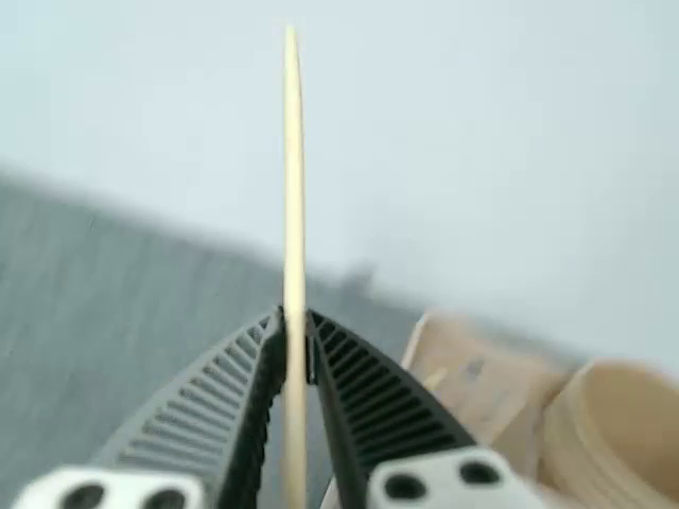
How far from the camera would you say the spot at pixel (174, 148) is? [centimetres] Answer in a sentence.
From the viewpoint of this photo, the spot at pixel (174, 148) is 47.0 centimetres away.

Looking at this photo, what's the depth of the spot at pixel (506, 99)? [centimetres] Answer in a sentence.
The camera is separated from the spot at pixel (506, 99) by 40.1 centimetres.

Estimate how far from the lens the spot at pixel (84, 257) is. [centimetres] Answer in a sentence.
The spot at pixel (84, 257) appears at a camera distance of 43.6 centimetres.

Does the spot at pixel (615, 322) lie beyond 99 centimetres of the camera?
No.

